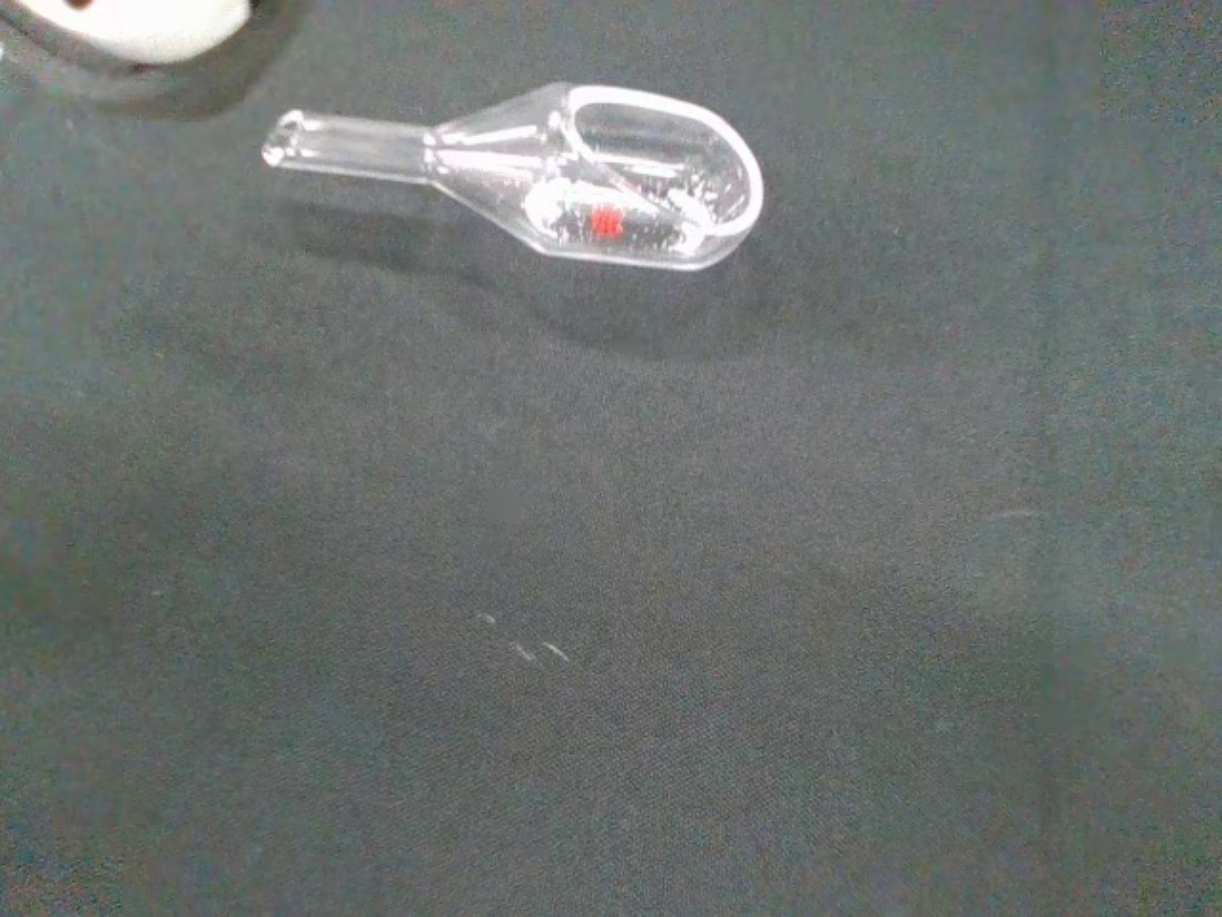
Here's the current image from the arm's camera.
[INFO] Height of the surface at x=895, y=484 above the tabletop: 0 cm.
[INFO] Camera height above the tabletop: 22 cm.
